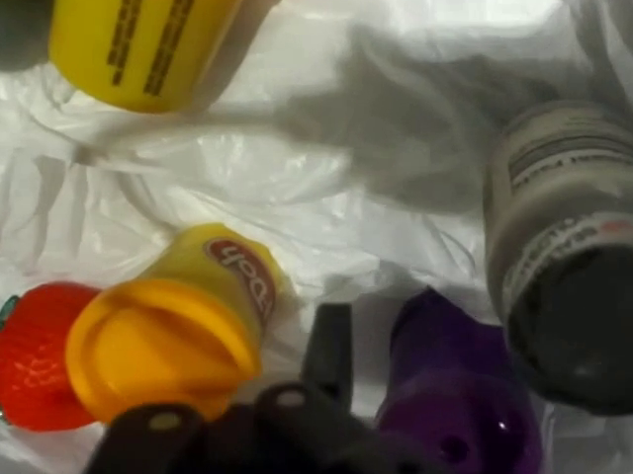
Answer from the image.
Q1. the dark-lidded jar at [588, 181] further from lens than the spot at pixel [384, 29]
Answer in JSON.
A1. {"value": false}

Q2. how much farther is the spot at pixel [222, 315] compared to the spot at pixel [134, 439]
[millimeters] A rough figure will do. Answer in JSON.
A2. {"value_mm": 80}

Q3. Check whether the distance from the camera to the spot at pixel [479, 116] exceeds 300 millimeters. Answer in JSON.
A3. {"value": false}

Q4. In this picture, how far from the camera is the spot at pixel [364, 195] (millimeters)? A rough figure will do. Answer in JSON.
A4. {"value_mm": 206}

